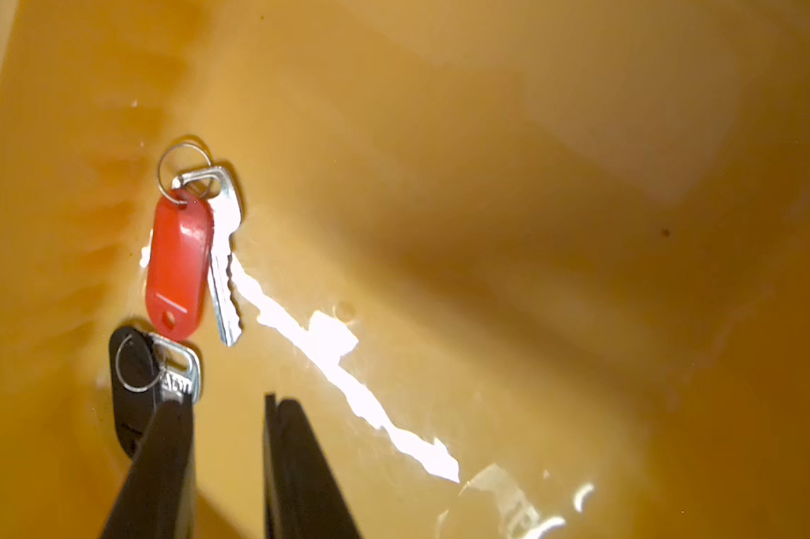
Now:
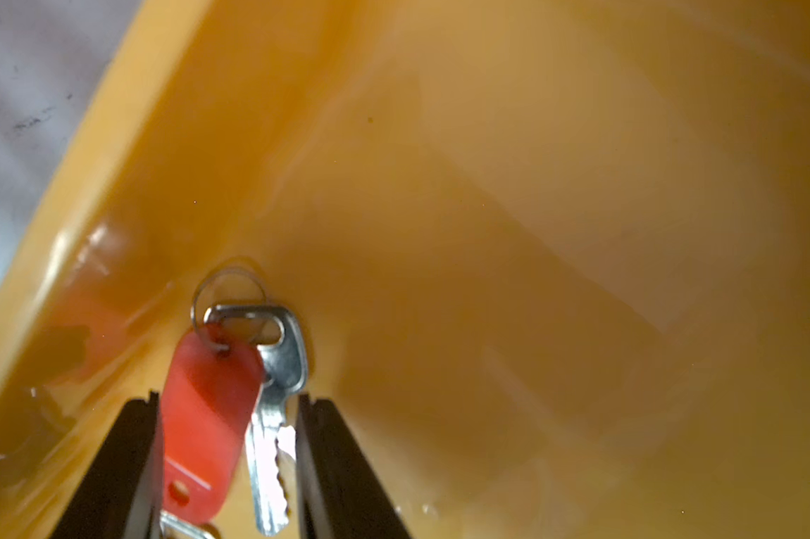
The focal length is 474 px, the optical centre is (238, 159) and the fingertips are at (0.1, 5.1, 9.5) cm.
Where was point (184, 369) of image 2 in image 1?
[162, 226]
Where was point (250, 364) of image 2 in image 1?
[203, 213]
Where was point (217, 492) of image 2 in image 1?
[192, 314]
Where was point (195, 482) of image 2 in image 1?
[177, 309]
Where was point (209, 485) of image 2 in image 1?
[186, 309]
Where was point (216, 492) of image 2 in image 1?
[191, 314]
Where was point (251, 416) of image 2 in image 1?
[208, 254]
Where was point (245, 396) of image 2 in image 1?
[203, 239]
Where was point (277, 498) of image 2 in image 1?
[231, 314]
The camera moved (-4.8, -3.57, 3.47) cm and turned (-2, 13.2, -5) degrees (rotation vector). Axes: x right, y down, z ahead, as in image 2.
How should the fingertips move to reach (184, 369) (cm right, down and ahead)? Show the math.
Same point in image 1: (162, 226)
Lens distortion: small
Corrected for the turn = (162, 226) rotated by (2, -13.2, 5) degrees = (39, 201)
Disparity in y = 201 − 369 = -168 px
Pixels from centre = 201 − 159 = 42 px
Depth = (focal length × move down − pixels from centre × move ahead) ÷ disparity = (474 × (-3.57) − 42 × 3.47) ÷ (-168) = (-1692.18 − 145.74) ÷ (-168) = -1837.92 ÷ (-168) = 10.9 cm
Right of the camera ≈ -1.2 cm
Down from the camera ≈ 4.6 cm
Offset = (right, down, depth) − fingertips = (-1.2, 4.6, 10.9) − (0.1, 5.1, 9.5) = (-1.3, -0.5, 1.4) cm
If I closed now, would that point be between the fingertips? no
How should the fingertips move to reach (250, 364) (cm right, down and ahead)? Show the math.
Same point in image 1: (203, 213)
Lens distortion: small
Corrected for the turn = (203, 213) rotated by (2, -13.2, 5) degrees = (86, 190)
Disparity in y = 190 − 364 = -174 px
Pixels from centre = 190 − 159 = 31 px
Depth = (focal length × move down − pixels from centre × move ahead) ÷ disparity = (474 × (-3.57) − 31 × 3.47) ÷ (-174) = (-1692.18 − 107.57) ÷ (-174) = -1799.75 ÷ (-174) = 10.3 cm
Right of the camera ≈ 0.3 cm
Down from the camera ≈ 4.2 cm
Offset = (right, down, depth) − fingertips = (0.3, 4.2, 10.3) − (0.1, 5.1, 9.5) = (0.2, -0.9, 0.8) cm
If I closed now, would that point be between the fingertips? maybe
